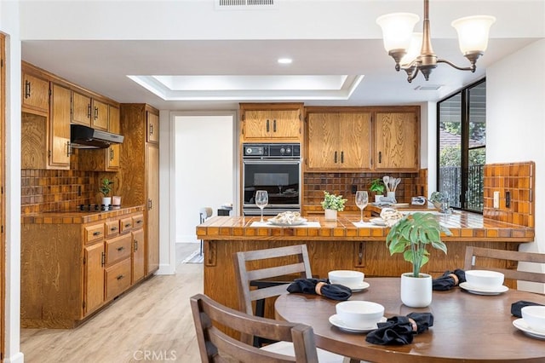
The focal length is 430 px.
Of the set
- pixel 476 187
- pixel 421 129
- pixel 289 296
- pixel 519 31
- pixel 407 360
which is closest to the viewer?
pixel 407 360

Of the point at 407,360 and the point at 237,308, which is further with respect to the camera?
the point at 237,308

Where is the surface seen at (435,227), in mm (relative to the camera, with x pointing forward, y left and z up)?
(1563, -596, -167)

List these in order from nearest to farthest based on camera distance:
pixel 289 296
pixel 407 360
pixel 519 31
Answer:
pixel 407 360
pixel 289 296
pixel 519 31

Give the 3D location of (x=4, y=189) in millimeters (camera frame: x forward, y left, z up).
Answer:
(2715, 1700, -51)

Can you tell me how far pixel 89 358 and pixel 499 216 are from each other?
3171 millimetres

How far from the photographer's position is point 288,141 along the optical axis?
523 cm

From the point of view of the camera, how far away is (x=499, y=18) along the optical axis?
8.95ft

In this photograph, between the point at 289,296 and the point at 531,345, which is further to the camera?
the point at 289,296

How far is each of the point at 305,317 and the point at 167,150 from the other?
4626 millimetres

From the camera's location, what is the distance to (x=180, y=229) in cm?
832

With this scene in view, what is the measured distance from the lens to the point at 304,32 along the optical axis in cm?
275

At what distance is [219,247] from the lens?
9.93ft

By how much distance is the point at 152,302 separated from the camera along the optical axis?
174 inches

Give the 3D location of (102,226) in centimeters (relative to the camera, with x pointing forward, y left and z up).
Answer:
(404, 161, -42)

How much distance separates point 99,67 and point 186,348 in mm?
2315

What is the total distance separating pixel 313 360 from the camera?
3.01 feet

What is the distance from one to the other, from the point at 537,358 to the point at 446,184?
13.4 feet

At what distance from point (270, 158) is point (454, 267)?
8.88ft

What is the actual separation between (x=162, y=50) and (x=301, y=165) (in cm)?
262

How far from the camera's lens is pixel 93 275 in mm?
3844

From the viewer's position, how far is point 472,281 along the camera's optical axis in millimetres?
1909

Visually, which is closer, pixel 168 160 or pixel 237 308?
pixel 237 308
